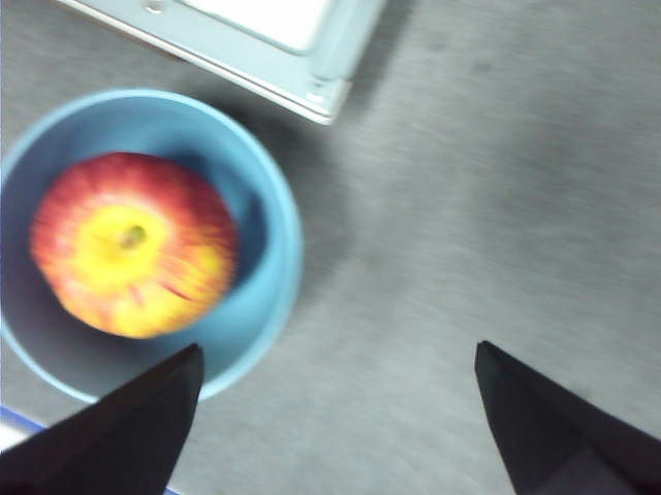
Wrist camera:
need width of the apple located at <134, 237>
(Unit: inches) 2.6
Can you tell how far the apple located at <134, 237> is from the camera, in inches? 6.6
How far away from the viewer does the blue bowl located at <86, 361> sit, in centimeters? 18.9
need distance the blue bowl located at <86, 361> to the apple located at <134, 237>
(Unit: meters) 0.061
